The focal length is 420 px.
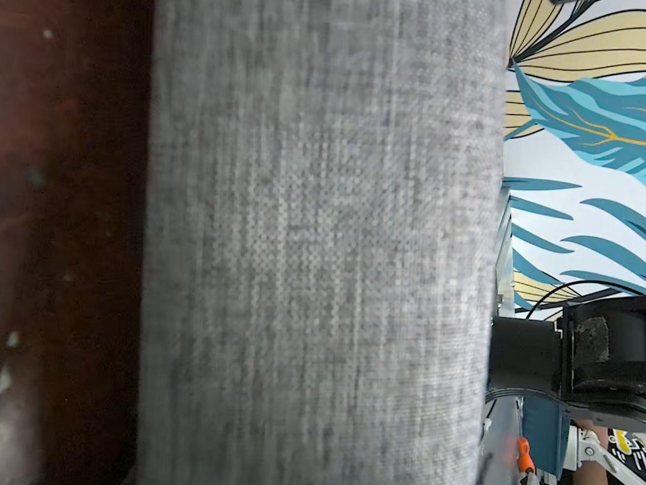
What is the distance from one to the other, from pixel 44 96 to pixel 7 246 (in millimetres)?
25

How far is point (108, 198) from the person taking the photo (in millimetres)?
82

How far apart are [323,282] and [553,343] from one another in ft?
1.261

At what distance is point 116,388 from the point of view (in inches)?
3.33

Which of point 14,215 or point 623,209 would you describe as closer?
point 14,215

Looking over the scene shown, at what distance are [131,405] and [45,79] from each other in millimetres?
62

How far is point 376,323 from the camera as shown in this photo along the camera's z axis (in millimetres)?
63

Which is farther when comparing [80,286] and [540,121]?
[540,121]

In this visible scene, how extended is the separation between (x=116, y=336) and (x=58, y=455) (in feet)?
0.071

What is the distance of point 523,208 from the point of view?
66.3cm

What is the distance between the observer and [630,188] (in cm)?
59.2

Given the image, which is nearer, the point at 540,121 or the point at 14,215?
the point at 14,215

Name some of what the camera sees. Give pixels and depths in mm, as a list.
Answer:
- case (316, 261): 60 mm

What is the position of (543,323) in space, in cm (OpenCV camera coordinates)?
(20.1, 7.0, 39.6)

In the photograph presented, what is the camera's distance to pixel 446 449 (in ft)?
0.227

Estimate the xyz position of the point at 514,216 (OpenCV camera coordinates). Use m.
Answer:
(0.299, -0.038, 0.674)

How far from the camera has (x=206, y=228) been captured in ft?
0.194

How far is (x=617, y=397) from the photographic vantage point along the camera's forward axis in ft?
1.115
